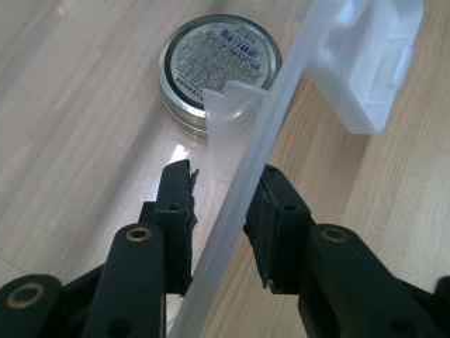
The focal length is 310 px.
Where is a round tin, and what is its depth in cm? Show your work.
Position in the image: (220, 49)
Edge pixels: (164, 102), (262, 28)
Size in the image = √((262 - 164)² + (102 - 28)²) = 123 px
True size ≈ 6.9 cm
Depth = focal length × true size / size in the image = 310 × 6.9 / 123 = 17.4 cm
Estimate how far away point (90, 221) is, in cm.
17.2
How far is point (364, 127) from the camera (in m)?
0.107
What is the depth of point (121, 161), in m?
0.181
